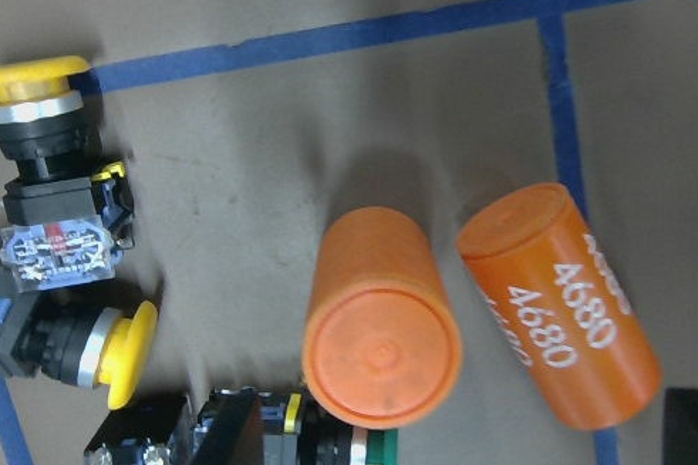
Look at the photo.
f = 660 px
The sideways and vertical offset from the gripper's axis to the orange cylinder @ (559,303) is 4 cm to the right and 1 cm up.
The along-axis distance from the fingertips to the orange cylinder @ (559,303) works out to 6 cm.
